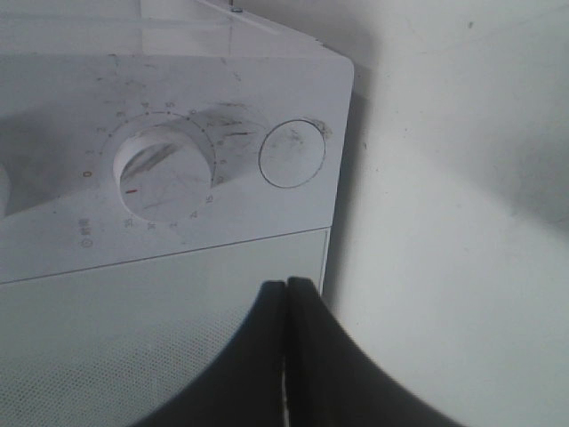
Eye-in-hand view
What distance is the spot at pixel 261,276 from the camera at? 9.6 inches, roughly.
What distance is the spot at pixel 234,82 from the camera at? 7.4 inches, roughly.
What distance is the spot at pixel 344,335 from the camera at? 3.4 inches, roughly.
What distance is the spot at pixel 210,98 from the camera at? 7.3 inches, roughly.
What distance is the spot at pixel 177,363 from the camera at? 9.7 inches, roughly.
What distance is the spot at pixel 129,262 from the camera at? 8.1 inches, roughly.
